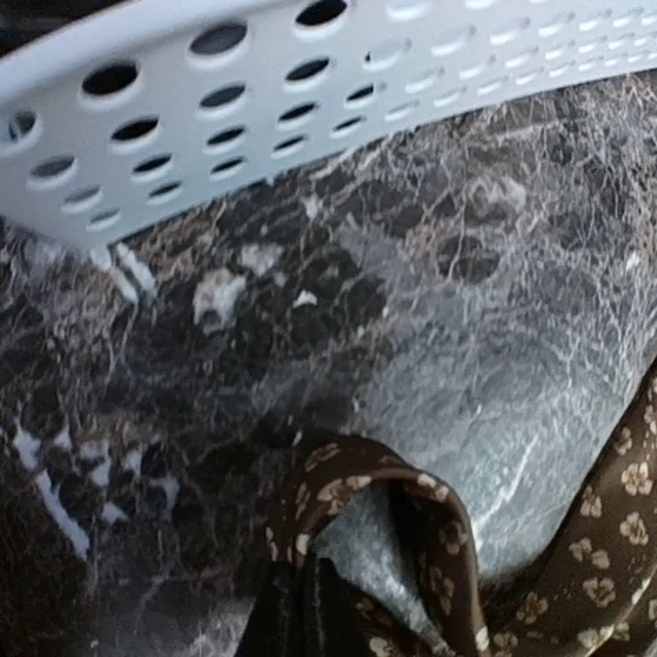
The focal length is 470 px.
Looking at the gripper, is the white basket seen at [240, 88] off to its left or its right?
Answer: left
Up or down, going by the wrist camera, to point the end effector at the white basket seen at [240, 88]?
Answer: up
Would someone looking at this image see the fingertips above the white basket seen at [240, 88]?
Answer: no
